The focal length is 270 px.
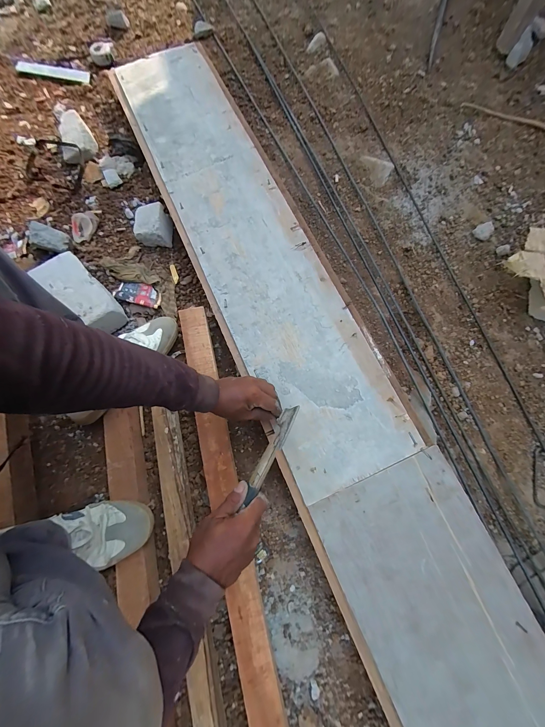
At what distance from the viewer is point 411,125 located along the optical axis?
762 millimetres

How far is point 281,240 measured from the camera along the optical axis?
59.6cm

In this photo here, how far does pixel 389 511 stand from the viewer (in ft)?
1.52

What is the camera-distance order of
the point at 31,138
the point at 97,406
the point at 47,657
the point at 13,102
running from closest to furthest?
the point at 47,657
the point at 97,406
the point at 31,138
the point at 13,102

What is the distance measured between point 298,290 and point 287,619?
0.64 meters

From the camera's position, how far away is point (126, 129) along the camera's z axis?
842 millimetres

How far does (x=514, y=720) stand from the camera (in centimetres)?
39.5

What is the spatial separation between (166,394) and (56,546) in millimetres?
261

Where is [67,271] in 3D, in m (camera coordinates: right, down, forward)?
(-0.484, -0.218, 0.627)

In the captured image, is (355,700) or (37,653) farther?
(355,700)

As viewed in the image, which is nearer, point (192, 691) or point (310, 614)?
point (192, 691)

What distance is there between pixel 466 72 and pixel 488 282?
690 millimetres

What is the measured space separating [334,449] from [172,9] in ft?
5.09

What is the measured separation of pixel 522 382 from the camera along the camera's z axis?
0.61m

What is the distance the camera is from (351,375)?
52.1 centimetres

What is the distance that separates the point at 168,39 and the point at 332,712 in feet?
5.95

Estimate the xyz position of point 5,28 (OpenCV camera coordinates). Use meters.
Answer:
(-1.013, -1.270, 1.008)

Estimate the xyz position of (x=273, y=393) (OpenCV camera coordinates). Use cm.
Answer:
(0.2, 5.3, 46.5)

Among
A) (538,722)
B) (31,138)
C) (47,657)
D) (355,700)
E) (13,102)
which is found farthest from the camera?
(13,102)

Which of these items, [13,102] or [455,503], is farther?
[13,102]

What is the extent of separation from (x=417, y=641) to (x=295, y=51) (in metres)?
1.52

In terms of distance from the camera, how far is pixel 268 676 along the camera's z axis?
0.44 metres

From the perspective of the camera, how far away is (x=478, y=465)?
576 millimetres
